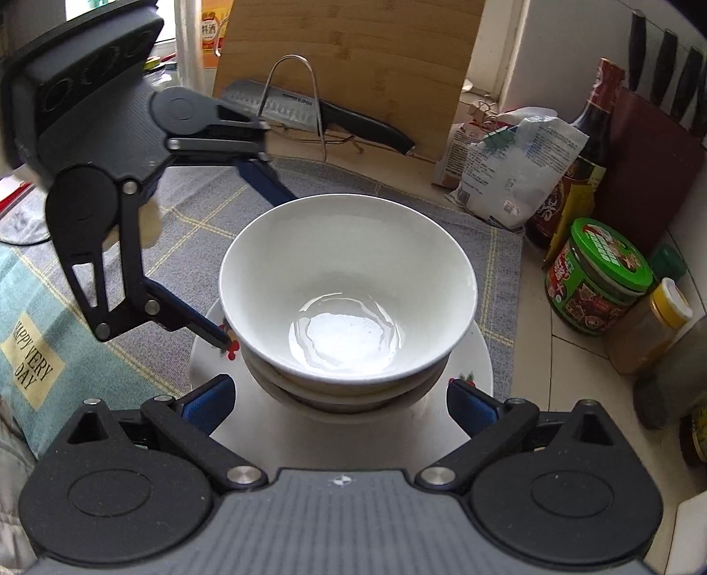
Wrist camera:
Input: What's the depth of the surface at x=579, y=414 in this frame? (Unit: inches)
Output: 2.8 inches
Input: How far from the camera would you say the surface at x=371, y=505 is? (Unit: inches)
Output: 1.9 inches
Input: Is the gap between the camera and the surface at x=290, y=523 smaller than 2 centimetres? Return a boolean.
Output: False
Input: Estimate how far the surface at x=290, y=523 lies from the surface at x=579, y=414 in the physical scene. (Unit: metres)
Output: 0.081 metres
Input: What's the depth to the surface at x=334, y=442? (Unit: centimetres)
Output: 17.1 centimetres
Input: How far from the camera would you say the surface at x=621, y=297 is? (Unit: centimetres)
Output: 22.0 centimetres
